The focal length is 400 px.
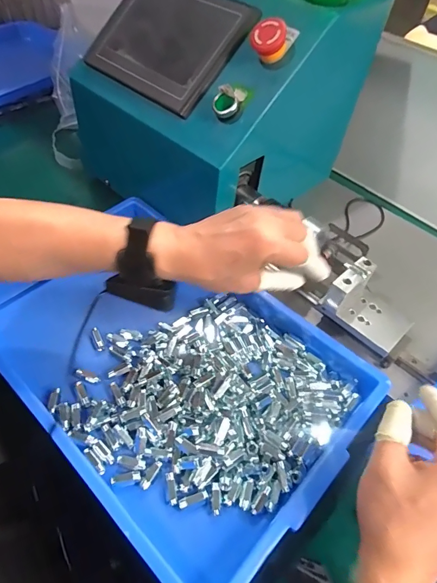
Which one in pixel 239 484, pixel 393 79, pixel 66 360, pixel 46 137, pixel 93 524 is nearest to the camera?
pixel 239 484

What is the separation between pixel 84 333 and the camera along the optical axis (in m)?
0.461

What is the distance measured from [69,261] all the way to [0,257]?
2.34 inches

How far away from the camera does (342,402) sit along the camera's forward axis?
433 millimetres

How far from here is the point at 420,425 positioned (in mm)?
353

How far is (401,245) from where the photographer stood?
23.34 inches

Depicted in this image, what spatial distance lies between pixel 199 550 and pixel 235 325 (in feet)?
0.785

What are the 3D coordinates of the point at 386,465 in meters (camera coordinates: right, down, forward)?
(0.124, 0.130, 0.302)

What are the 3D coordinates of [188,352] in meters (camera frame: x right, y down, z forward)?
(-0.036, 0.071, 0.453)

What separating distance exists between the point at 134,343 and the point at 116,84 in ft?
1.102

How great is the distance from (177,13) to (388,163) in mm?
396

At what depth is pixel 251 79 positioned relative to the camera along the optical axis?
1.485ft

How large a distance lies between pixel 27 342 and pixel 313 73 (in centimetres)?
55.8

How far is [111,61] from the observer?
20.46 inches

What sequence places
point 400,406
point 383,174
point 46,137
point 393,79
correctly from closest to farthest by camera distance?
point 400,406, point 393,79, point 383,174, point 46,137

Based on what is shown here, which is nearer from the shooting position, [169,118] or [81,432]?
[81,432]

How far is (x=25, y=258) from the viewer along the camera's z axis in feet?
1.145

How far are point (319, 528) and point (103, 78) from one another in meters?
0.585

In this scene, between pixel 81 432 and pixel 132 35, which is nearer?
pixel 81 432

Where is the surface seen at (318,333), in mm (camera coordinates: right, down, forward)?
(116, 49, 467)

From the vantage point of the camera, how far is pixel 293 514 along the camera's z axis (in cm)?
34.2

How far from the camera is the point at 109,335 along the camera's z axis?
46.5cm

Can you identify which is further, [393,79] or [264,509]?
[393,79]
